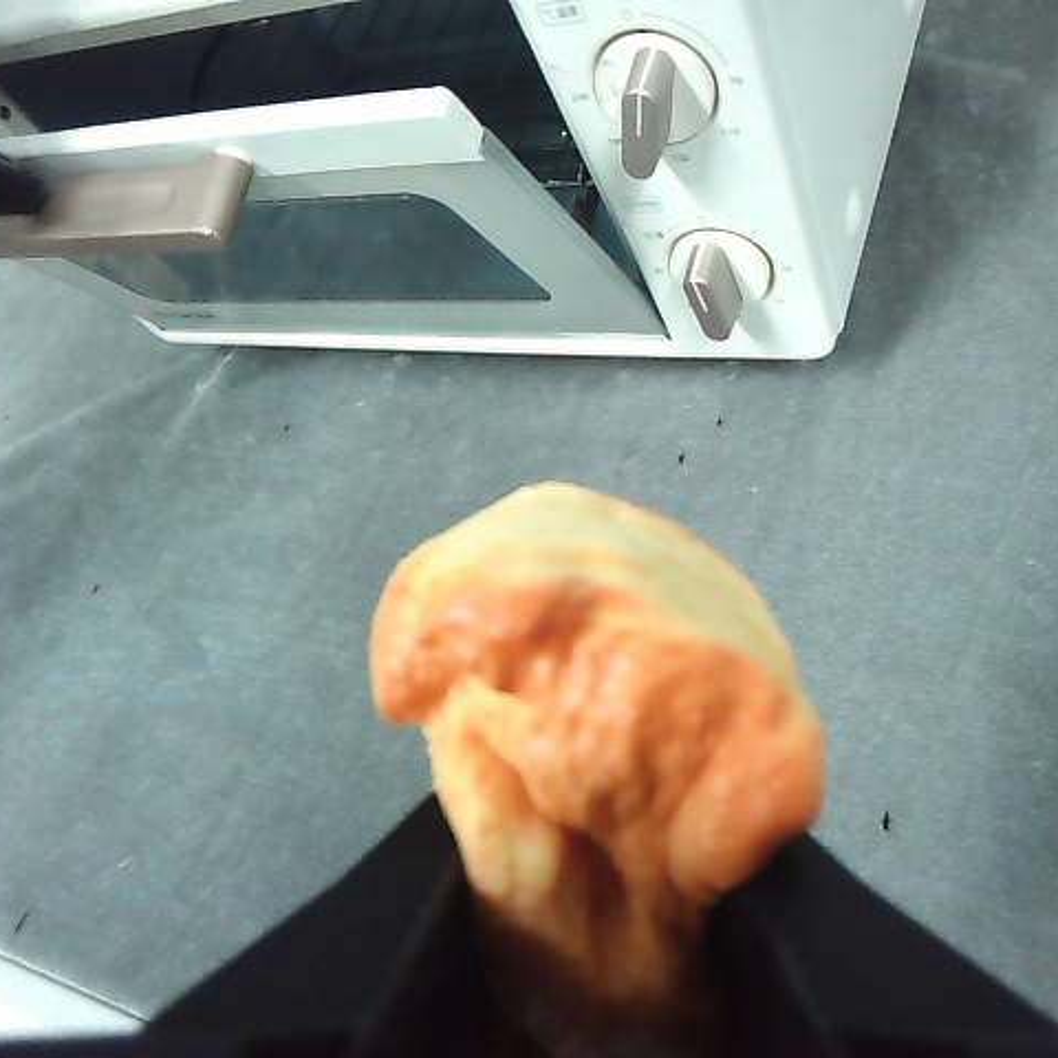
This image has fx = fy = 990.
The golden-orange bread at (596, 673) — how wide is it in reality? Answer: Around 0.033 m
